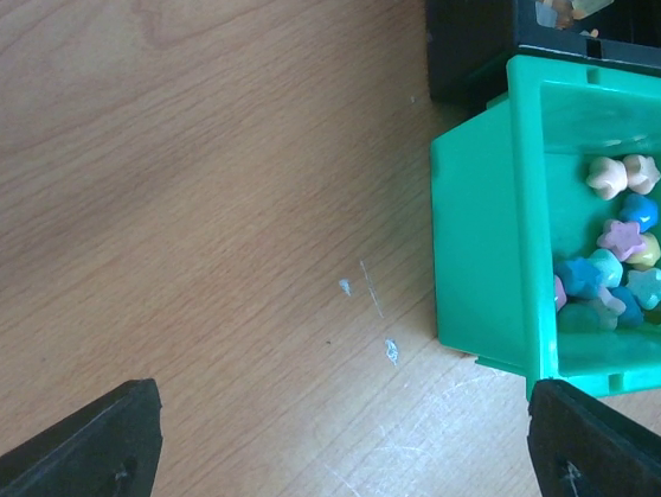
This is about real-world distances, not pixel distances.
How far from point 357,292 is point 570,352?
9.3 centimetres

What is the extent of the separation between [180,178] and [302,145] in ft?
0.18

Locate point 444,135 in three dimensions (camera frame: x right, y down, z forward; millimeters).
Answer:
(54, -53, 218)

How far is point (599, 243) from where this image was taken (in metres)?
0.25

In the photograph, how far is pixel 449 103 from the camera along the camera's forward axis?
0.24 metres

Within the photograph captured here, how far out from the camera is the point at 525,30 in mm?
157

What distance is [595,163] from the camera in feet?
0.84

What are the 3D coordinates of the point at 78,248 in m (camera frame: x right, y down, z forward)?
(-0.098, 0.000, 0.183)

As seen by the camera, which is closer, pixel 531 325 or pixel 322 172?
pixel 531 325

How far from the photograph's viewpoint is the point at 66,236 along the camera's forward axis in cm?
18.2

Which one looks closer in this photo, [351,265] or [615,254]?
[351,265]

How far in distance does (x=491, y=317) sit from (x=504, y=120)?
0.08 metres

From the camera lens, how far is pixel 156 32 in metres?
0.20

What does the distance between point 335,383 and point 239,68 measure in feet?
0.48

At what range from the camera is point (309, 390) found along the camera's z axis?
0.681ft

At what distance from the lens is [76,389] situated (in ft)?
0.59

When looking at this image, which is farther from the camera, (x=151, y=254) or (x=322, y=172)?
(x=322, y=172)

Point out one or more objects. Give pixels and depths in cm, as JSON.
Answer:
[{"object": "bin", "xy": [479, 252], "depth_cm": 19.0}, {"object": "candies", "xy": [622, 265], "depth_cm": 26.1}]
